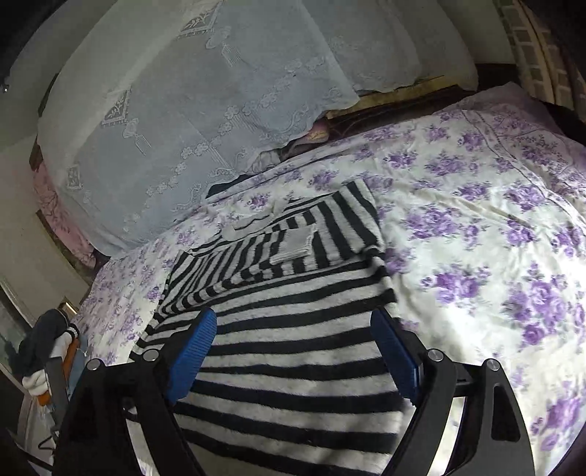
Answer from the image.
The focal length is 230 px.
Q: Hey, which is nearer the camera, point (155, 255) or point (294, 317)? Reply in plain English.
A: Point (294, 317), by the look of it.
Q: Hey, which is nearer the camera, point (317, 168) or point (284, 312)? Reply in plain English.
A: Point (284, 312), by the look of it.
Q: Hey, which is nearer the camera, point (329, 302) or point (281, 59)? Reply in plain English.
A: Point (329, 302), by the look of it.
